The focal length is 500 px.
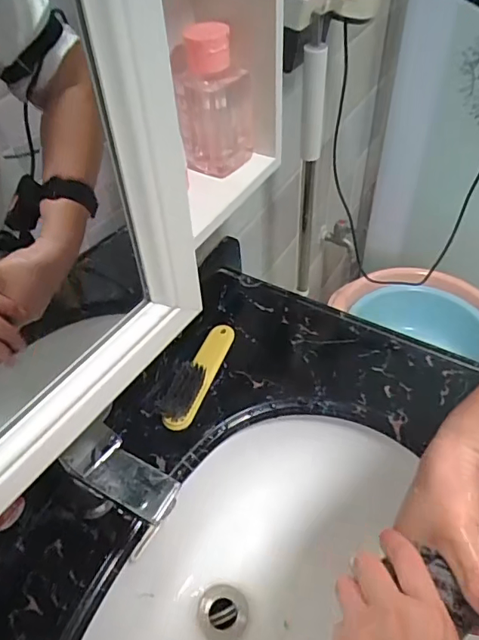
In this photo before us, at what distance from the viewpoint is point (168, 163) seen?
30.4cm

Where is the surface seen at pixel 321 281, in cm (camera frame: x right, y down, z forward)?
(19.3, -9.2, 119.3)

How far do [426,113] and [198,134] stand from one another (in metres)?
0.762

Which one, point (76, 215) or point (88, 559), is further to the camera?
point (76, 215)

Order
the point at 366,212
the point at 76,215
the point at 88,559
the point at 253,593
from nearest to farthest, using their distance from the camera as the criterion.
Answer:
the point at 88,559 → the point at 76,215 → the point at 253,593 → the point at 366,212

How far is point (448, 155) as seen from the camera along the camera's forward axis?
1175 millimetres

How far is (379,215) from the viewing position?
140.4cm

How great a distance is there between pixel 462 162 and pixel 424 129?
0.402 ft

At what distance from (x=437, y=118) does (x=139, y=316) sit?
98.6 centimetres

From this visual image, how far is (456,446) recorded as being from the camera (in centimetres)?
37.8

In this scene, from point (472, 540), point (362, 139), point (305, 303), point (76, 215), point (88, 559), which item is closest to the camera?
point (472, 540)

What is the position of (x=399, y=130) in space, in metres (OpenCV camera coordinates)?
(0.364, -0.432, 1.147)

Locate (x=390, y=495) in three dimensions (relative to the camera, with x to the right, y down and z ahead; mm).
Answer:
(187, 218, 640)

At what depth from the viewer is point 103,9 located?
23.1cm

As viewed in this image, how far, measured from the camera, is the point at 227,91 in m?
0.492

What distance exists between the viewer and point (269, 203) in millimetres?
823

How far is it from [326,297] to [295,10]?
0.771m

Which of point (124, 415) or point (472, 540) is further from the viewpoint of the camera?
point (124, 415)

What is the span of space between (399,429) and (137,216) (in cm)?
42.8

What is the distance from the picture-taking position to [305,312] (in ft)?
2.375

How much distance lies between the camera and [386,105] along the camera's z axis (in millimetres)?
1074

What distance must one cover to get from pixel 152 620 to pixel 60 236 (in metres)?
0.448

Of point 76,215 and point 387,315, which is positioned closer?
point 76,215
